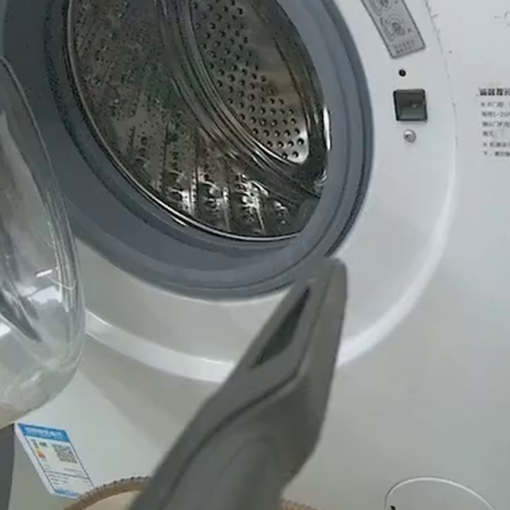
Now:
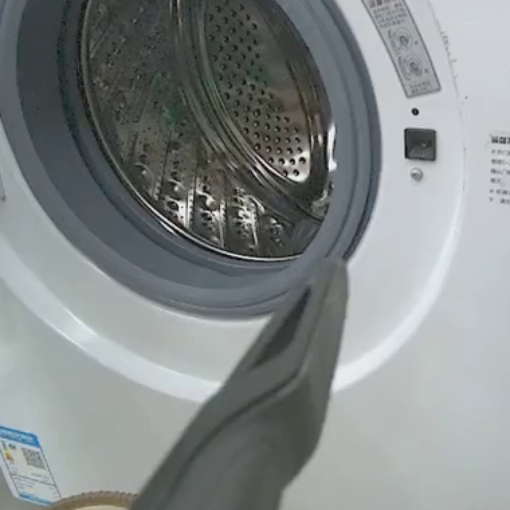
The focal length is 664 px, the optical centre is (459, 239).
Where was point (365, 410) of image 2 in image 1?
[378, 377]
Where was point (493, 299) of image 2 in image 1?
[496, 254]
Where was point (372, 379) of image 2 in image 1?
[381, 347]
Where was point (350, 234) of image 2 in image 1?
[349, 204]
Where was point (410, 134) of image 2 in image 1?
[399, 96]
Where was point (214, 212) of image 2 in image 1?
[217, 199]
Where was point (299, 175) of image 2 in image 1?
[299, 156]
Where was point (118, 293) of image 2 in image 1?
[130, 283]
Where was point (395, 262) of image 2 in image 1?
[397, 227]
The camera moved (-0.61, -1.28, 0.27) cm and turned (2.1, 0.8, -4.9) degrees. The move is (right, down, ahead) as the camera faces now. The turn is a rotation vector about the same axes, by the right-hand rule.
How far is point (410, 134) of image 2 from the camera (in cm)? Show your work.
Same point in image 1: (399, 96)
Lens distortion: small
With the camera's turn undone = (399, 96) rotated by (-2.1, -0.8, 4.9) degrees = (401, 116)
Parallax in y = 116 − 134 = -18 px
Pixels from centre = 116 − 239 = -123 px
Depth = (focal length × move down − pixels from centre × move ahead) / parallax = (664 × (-1.28) − (-123) × 0.27) / (-18) = (-849.92 − (-33.21)) / (-18) = -816.71 / (-18) = 45.4 cm
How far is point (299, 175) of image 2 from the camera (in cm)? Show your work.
Same point in image 1: (299, 156)
Lens distortion: small
With the camera's turn undone = (299, 156) rotated by (-2.1, -0.8, 4.9) degrees = (297, 167)
Parallax in y = 167 − 175 = -8 px, too small to triangulate
Depth by eye ≈ 92.8 cm
